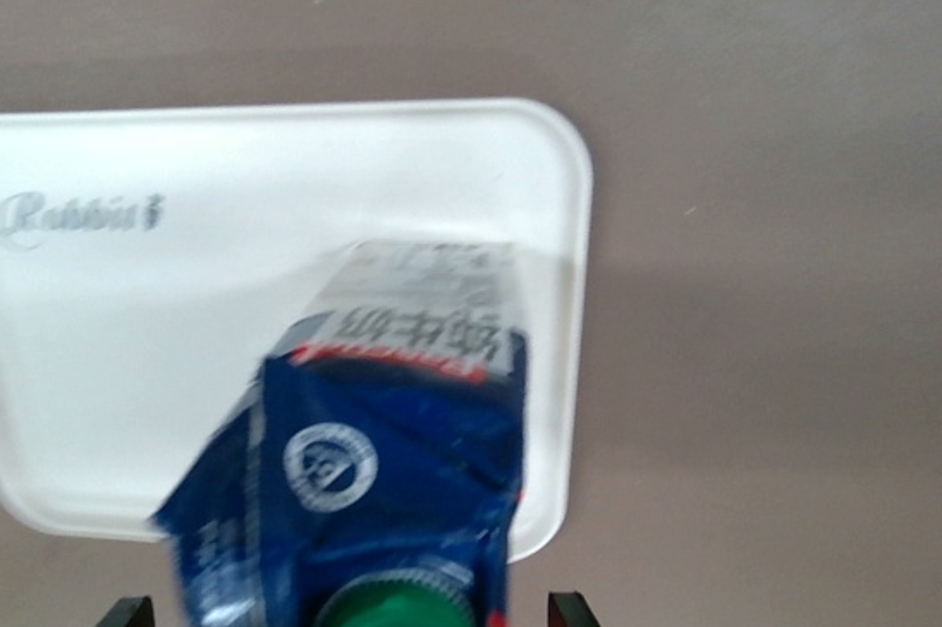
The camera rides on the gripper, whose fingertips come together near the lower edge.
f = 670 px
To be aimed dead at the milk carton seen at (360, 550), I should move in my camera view up.
